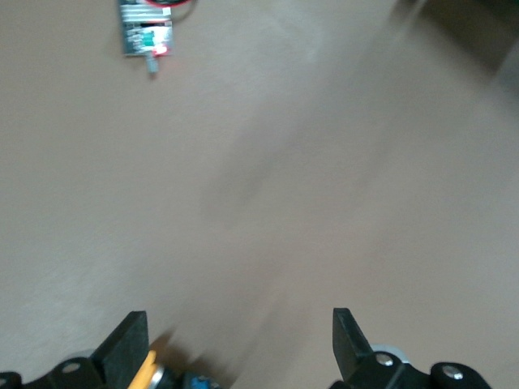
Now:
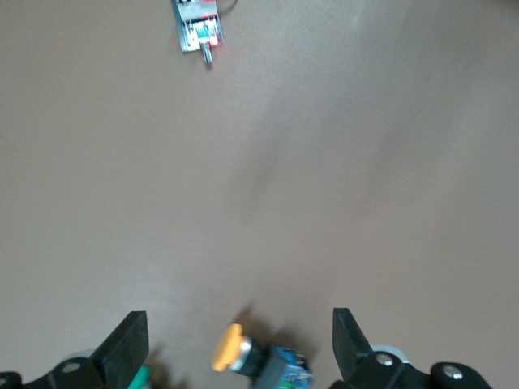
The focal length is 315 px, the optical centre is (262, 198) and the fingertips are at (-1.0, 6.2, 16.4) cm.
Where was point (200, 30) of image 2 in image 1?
[143, 37]
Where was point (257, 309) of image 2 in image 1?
[176, 337]
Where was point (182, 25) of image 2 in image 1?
[125, 27]
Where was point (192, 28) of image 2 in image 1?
[136, 33]
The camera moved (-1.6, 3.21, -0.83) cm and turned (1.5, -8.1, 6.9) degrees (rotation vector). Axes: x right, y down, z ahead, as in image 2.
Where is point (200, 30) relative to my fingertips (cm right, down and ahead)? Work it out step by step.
Same point in image 1: (143, 37)
Lens distortion: small
Without the rotation = (143, 37) rotated by (-1.5, 8.1, -6.9) degrees = (176, 66)
Shift in y = 66 − 30 = 36 px
Pixels from centre = 66 − 198 = -132 px
Depth = (focal length × move down − pixels from centre × move ahead) / shift = (315 × 3.21 − (-132) × (-0.83)) / 36 = (1011.15 − 109.56) / 36 = 901.59 / 36 = 25.0 cm
Right of the camera = (x − centre x) × depth / focal length = (200 − 262) × 25.0 / 315 = -4.9 cm
Down from the camera = (y − centre y) × depth / focal length = (30 − 198) × 25.0 / 315 = -13.3 cm
Offset = (right, down, depth) − fingertips = (-4.9, -13.3, 25.0) − (-1.0, 6.2, 16.4) = (-3.9, -19.5, 8.6) cm
Between the fingers? no
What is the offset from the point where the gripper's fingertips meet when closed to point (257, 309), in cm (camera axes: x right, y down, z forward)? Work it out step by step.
Same point in image 1: (176, 337)
Lens distortion: small
Without the rotation = (176, 337) rotated by (-1.5, 8.1, -6.9) degrees = (239, 350)
Shift in y = 350 − 309 = 41 px
Pixels from centre = 350 − 198 = 152 px
Depth = (focal length × move down − pixels from centre × move ahead) / shift = (315 × 3.21 − 152 × (-0.83)) / 41 = (1011.15 − (-126.16)) / 41 = 1137.31 / 41 = 27.7 cm
Right of the camera = (x − centre x) × depth / focal length = (257 − 262) × 27.7 / 315 = -0.4 cm
Down from the camera = (y − centre y) × depth / focal length = (309 − 198) × 27.7 / 315 = 9.8 cm
Offset = (right, down, depth) − fingertips = (-0.4, 9.8, 27.7) − (-1.0, 6.2, 16.4) = (0.6, 3.6, 11.3) cm
Between the fingers? no
